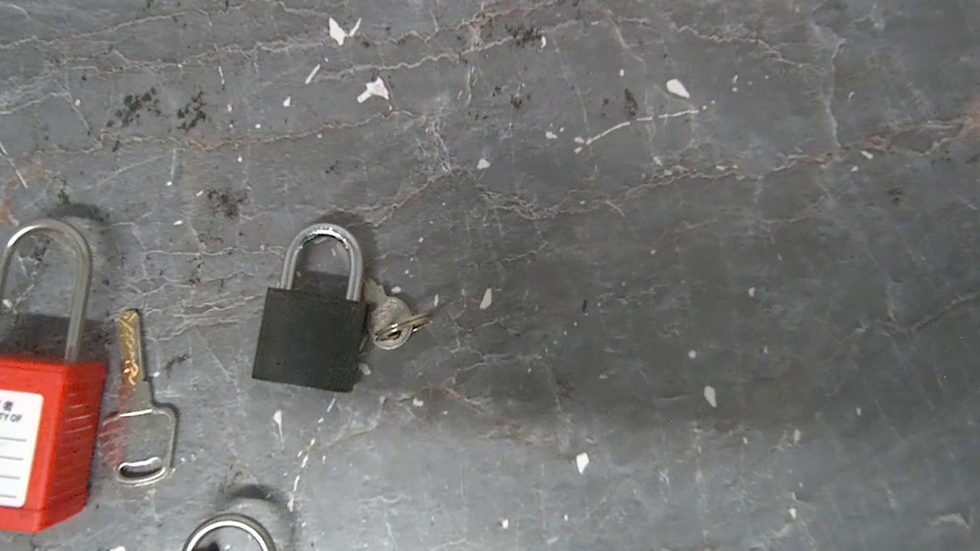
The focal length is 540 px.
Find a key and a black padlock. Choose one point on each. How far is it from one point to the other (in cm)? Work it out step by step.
Key: at (143, 424), depth ≈ 17.8 cm
Black padlock: at (309, 327), depth ≈ 17.5 cm
Difference in the image plane ≈ 6.3 cm
Depth difference = 17.8 − 17.5 = 0.3 cm
Distance = √(difference in the image plane² + depth difference²) = √(6.3² + 0.3²) = 6.3 cm
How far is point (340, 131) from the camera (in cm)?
19.3
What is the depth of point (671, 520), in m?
0.19
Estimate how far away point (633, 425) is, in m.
0.19
